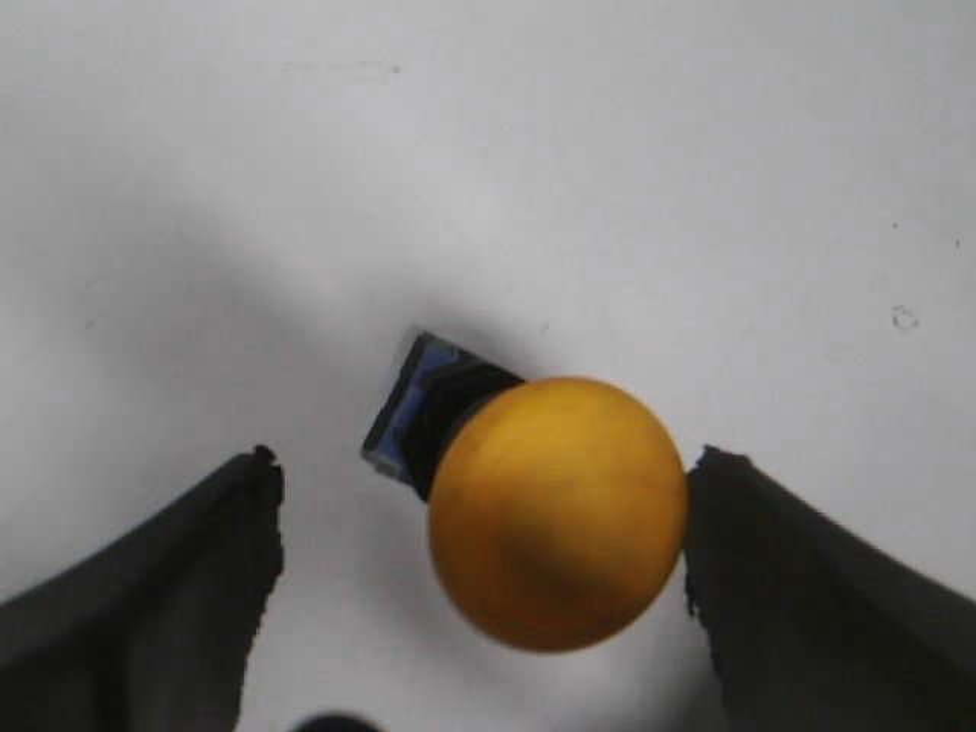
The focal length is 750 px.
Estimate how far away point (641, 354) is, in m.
0.189
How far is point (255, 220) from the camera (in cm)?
16.1
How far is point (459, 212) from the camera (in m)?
0.173
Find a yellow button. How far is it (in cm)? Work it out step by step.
Position in the image: (557, 517)
Edges: (558, 378), (558, 650)
Size in the image = 650 - 378 = 272 px
True size ≈ 3.8 cm
Depth = focal length · true size / size in the image = 750 · 3.8 / 272 = 10.5 cm
